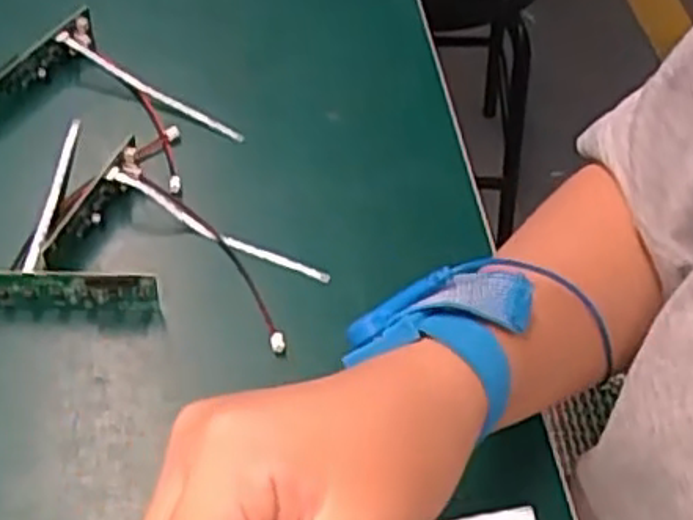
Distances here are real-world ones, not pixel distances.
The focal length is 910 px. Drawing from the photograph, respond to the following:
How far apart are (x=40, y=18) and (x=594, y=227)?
0.347 metres

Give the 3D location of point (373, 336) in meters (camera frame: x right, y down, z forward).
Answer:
(0.008, 0.025, 0.288)

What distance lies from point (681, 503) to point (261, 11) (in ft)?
1.223

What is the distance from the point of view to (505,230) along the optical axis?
1269 millimetres

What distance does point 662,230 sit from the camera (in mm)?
345

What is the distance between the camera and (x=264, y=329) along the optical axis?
15.94 inches

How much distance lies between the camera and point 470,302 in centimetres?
28.6

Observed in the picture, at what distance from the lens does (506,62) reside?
1338mm

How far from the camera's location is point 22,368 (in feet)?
1.281

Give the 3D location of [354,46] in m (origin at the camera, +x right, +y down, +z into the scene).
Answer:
(0.004, -0.126, 0.537)

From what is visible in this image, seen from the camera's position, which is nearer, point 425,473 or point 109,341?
point 425,473

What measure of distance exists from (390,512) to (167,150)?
28.9 cm

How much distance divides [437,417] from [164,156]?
268mm

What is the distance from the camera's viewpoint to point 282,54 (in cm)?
52.3

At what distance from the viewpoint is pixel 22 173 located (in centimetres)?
48.5

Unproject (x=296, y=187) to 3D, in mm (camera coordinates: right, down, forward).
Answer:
(-25, -36, 456)

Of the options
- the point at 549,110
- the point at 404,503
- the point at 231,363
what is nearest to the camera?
the point at 404,503

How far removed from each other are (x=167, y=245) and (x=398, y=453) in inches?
9.26

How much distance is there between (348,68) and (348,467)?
33.7cm

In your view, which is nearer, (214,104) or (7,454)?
(7,454)

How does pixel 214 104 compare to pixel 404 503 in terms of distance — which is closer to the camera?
pixel 404 503

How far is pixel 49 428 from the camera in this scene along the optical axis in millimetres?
371

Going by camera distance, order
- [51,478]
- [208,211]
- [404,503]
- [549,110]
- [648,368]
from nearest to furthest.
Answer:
[404,503] < [648,368] < [51,478] < [208,211] < [549,110]
